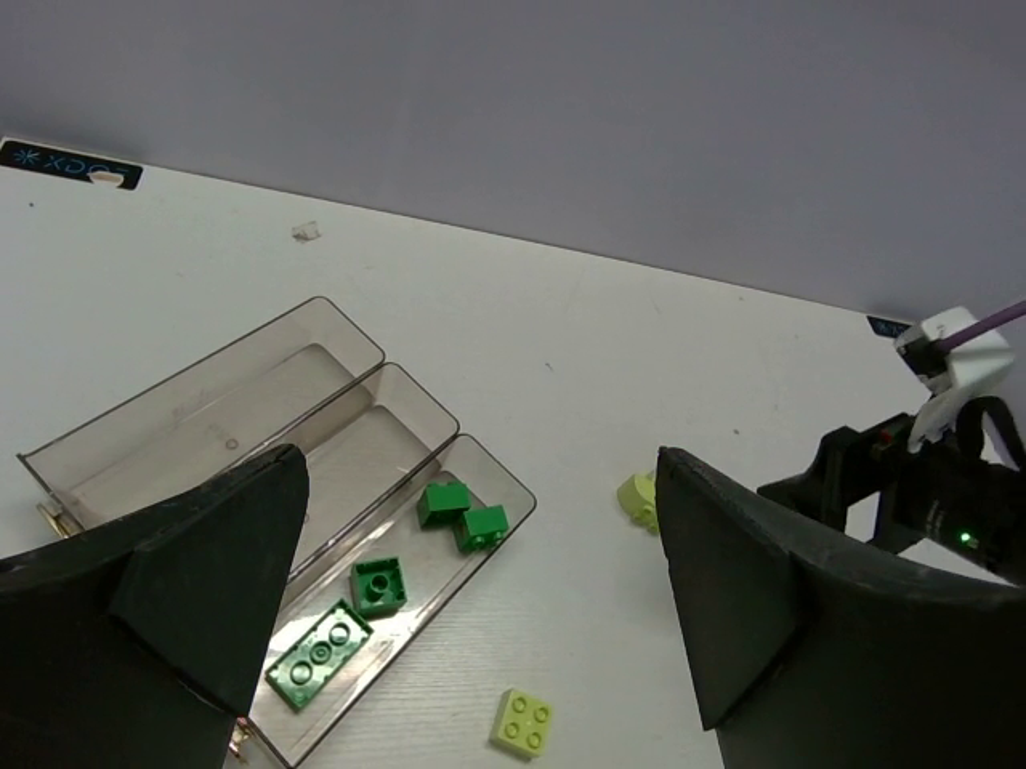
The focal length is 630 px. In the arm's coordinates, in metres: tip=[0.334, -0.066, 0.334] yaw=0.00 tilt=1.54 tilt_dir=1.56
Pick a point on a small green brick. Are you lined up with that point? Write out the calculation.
Small green brick: pixel (518, 732)
Where the gripper would land, going straight down: (324, 712)
Gap right in the picture ≈ 0.121 m
Gap up in the picture ≈ -0.008 m
Picture right, in the arm's axes = (cos(yaw), sin(yaw)) = (cos(0.00), sin(0.00)) = (1.000, 0.000)
Picture up, in the arm's axes = (-sin(yaw), cos(yaw)) = (0.000, 1.000)
Move = gap right × picture right + gap up × picture up = 0.121 × (1.000, 0.000) + (-0.008) × (0.000, 1.000) = (0.121, -0.008) m
Goal = tip + move = (0.334, -0.066) + (0.121, -0.008) = (0.455, -0.074) m
Distance to move = √(0.121² + (-0.008)²) = 0.121 m
Lined up (within 0.02 m)? 0.121 ≥ 0.02, so no
